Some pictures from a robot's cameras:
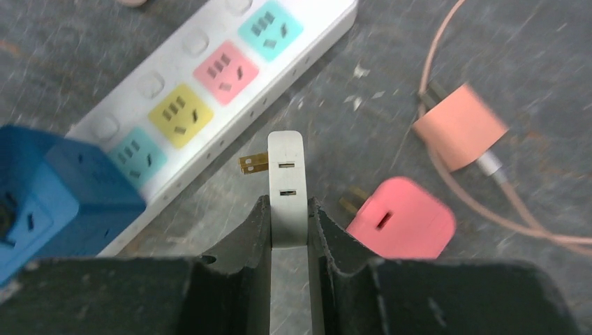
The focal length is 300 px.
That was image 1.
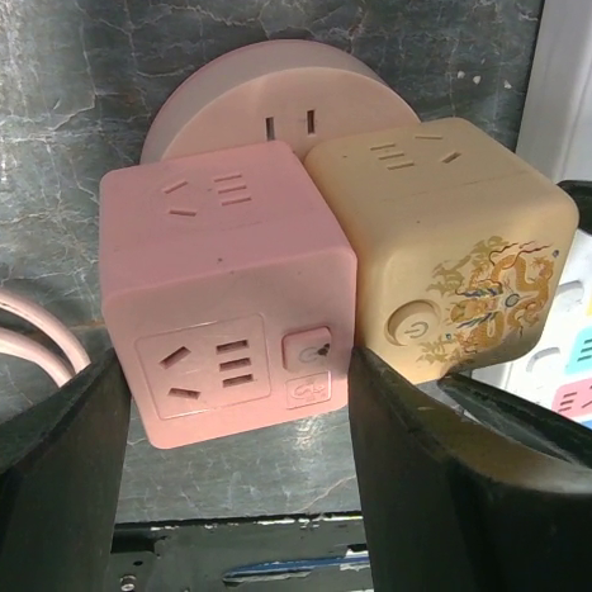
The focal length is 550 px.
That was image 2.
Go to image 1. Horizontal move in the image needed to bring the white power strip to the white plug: right.
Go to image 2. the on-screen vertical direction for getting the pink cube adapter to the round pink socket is up
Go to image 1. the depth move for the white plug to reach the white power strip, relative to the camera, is farther
